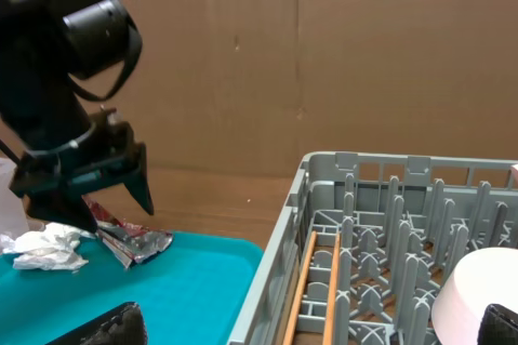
Query: What lateral correction lines the TCP up with the grey dish rack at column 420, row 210 in centimeters?
Result: right 14.9
Query: How far am I from the pink bowl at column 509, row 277, measured at the fingertips in centimeters?
Result: 21.5
Query: Would a 60 centimeters advance of the TCP along its approach vector fall short of the grey dish rack? Yes or no?
Result: No.
